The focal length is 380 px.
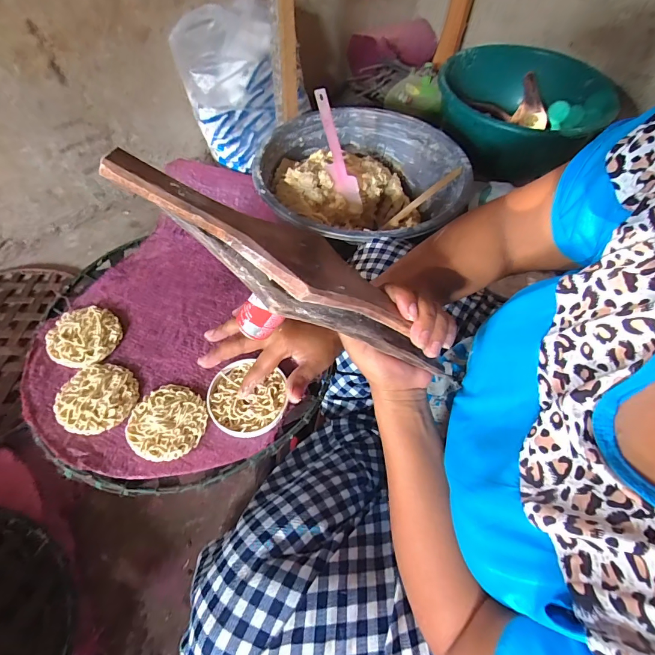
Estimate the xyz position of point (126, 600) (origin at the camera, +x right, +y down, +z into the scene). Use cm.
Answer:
(-25.5, 34.7, 48.1)

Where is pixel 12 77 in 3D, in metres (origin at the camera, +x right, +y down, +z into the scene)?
(-0.522, -0.415, 0.628)

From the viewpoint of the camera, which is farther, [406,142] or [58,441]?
[406,142]

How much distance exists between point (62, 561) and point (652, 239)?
66.0 cm

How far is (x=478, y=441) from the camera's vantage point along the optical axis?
0.978 ft

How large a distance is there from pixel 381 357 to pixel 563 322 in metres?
0.132

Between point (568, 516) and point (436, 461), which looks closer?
point (568, 516)

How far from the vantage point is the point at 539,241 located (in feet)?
1.115

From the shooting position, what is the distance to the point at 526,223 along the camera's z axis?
340 mm

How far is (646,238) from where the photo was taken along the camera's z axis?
0.219 metres

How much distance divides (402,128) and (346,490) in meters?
0.757

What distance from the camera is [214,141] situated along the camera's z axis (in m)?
0.866

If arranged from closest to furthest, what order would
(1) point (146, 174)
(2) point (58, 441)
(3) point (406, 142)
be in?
(1) point (146, 174) → (2) point (58, 441) → (3) point (406, 142)

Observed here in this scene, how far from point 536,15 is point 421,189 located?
1.975ft

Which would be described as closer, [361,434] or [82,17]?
[361,434]

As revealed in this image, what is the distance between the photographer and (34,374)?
0.421 meters

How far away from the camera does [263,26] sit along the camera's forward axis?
2.540 feet

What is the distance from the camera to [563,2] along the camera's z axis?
3.117ft

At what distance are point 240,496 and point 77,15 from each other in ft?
2.728

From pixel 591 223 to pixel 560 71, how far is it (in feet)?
3.342

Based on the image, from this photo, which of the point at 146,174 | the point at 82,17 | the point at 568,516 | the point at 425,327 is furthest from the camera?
the point at 82,17

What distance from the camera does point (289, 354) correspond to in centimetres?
39.0

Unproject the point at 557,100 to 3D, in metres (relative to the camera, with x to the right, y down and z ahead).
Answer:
(0.619, -0.609, 1.017)
